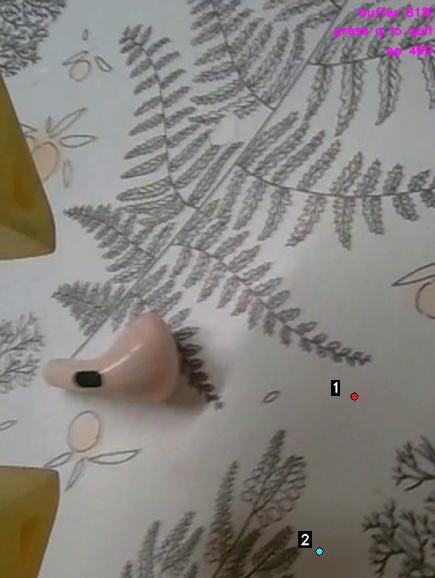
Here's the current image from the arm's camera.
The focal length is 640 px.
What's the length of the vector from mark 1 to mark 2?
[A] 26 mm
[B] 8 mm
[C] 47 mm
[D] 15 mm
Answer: [A] 26 mm
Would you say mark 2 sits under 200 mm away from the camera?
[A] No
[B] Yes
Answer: [B] Yes
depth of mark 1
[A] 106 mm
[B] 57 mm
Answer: [A] 106 mm
